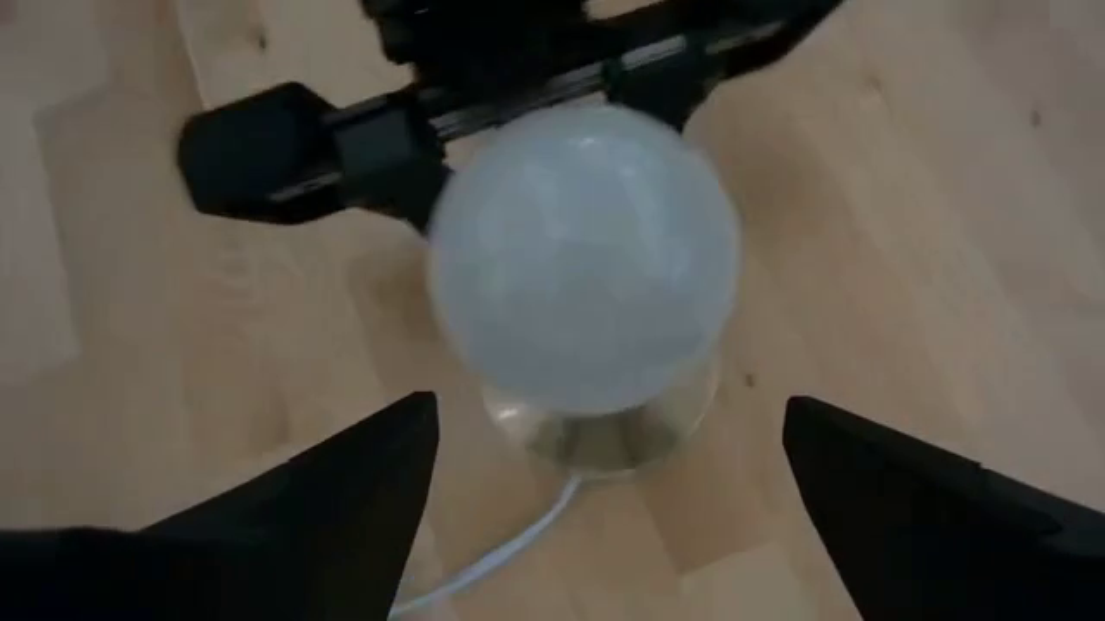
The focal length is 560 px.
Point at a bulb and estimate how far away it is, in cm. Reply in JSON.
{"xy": [584, 235], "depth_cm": 10.1}
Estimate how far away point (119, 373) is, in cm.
25.4
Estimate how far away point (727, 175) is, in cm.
25.1
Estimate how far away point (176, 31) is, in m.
0.293
